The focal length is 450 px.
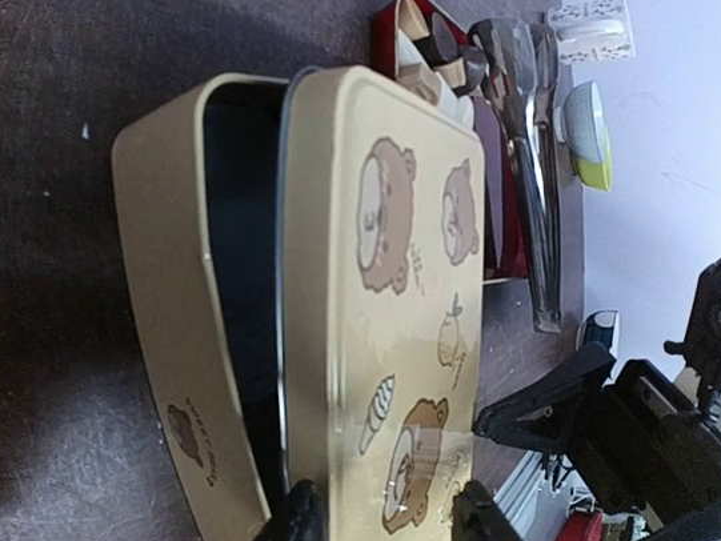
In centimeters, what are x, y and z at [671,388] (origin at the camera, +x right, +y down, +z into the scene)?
(15.4, 5.9, 18.1)

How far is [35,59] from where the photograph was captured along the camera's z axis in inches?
3.72

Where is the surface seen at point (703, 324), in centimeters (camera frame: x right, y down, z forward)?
(14.2, 2.3, 14.8)

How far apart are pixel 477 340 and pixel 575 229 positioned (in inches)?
20.86

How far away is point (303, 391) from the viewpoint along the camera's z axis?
0.095m

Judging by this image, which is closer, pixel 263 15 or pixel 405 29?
pixel 263 15

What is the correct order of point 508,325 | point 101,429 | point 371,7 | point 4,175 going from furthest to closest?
point 508,325, point 371,7, point 101,429, point 4,175

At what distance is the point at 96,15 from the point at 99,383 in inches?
4.39

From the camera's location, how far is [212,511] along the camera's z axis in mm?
126

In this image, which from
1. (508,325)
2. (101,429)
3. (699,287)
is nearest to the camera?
(101,429)

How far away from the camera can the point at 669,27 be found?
0.588m

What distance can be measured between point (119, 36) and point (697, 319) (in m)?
0.240

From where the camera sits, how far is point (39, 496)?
3.79 inches

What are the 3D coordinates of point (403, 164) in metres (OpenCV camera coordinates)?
(0.011, -0.027, 0.110)

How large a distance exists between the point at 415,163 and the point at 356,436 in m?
0.072

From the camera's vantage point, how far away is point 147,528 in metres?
0.123

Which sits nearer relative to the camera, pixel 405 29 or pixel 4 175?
pixel 4 175

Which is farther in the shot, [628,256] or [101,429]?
[628,256]

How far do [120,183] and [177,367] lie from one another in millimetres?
53

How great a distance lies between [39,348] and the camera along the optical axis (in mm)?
102

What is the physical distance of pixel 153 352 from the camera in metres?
0.120

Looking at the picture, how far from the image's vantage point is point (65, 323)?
0.355 ft

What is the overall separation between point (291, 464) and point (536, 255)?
294 mm
